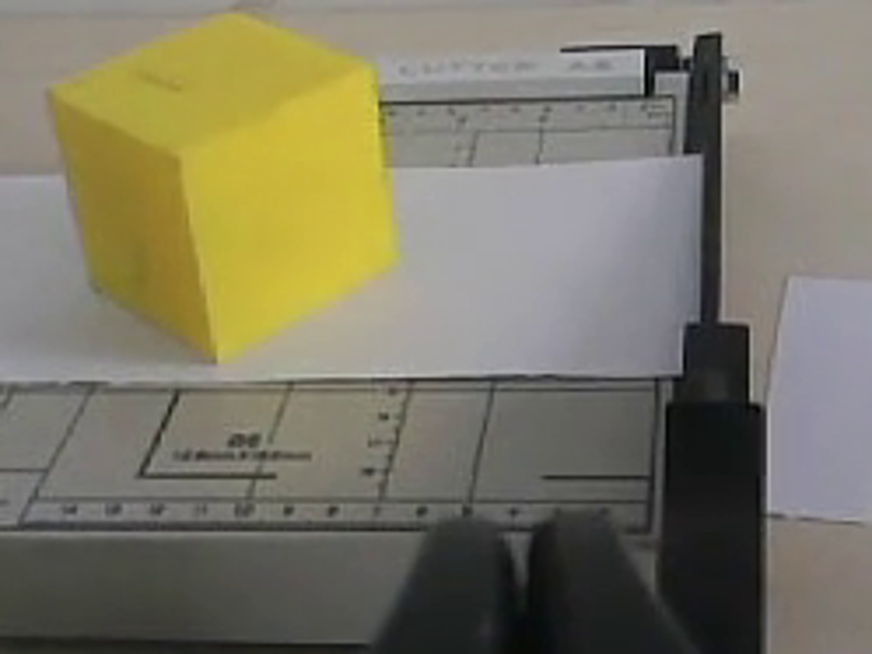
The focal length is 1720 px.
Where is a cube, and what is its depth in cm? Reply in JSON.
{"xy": [225, 145], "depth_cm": 41.0}
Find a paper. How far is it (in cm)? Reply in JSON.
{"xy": [537, 267], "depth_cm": 45.8}
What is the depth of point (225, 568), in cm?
37.8
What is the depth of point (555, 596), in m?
0.103
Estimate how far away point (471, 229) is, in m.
0.480
